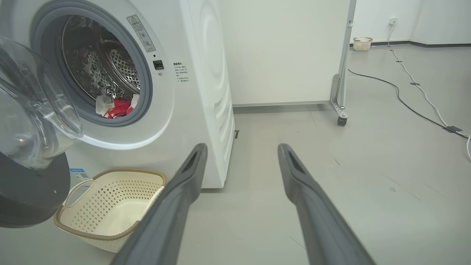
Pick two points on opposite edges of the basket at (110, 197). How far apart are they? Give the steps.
True size: about 22.3 cm
Opposite edges: (81, 238), (130, 170)
Size in the image = sqrt((130 - 81)^2 + (238 - 170)^2) = 84 px
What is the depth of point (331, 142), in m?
0.809
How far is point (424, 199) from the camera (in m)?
0.536
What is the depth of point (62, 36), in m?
0.455
